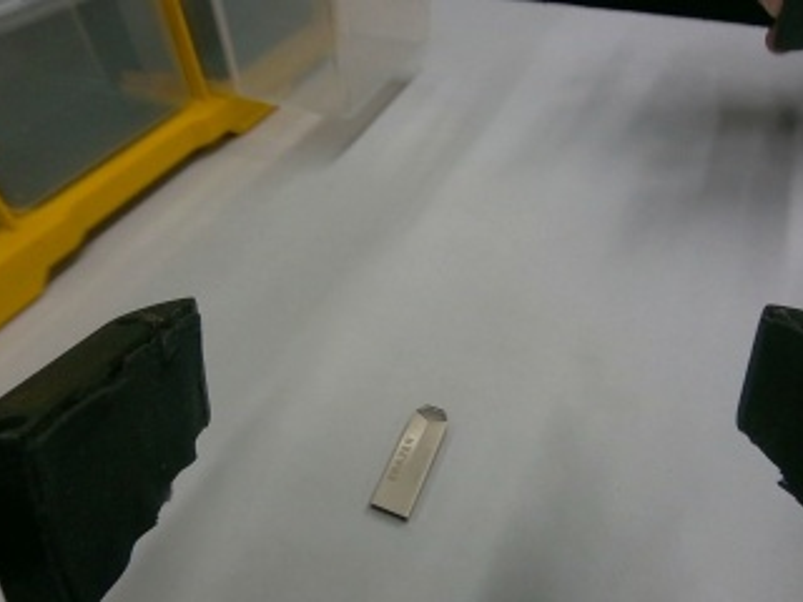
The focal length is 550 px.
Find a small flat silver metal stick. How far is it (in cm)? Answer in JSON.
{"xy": [412, 460], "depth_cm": 17.2}
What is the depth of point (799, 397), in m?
0.078
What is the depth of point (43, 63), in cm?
21.6
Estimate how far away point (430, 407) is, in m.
0.185
